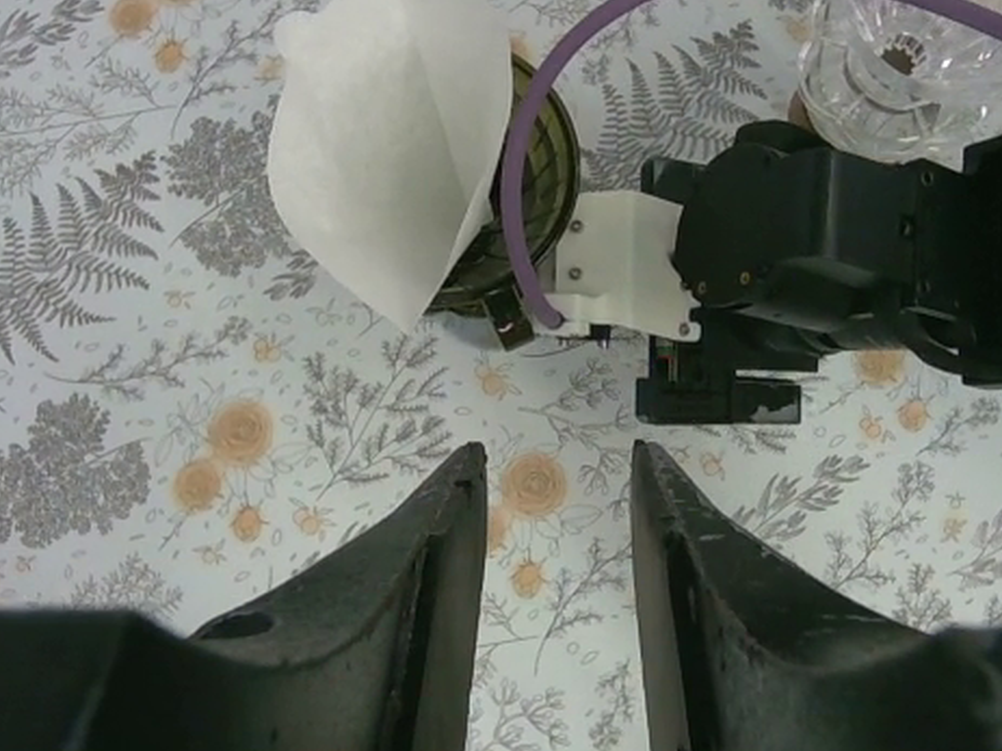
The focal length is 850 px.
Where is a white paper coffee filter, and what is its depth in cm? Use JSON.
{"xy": [392, 113], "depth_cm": 29.6}
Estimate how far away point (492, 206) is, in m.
0.304
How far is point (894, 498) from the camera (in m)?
0.506
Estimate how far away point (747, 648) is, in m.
0.064
